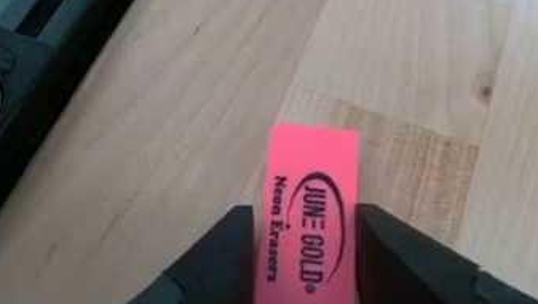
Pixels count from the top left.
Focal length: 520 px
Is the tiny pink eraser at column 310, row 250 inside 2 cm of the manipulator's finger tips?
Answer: Yes.
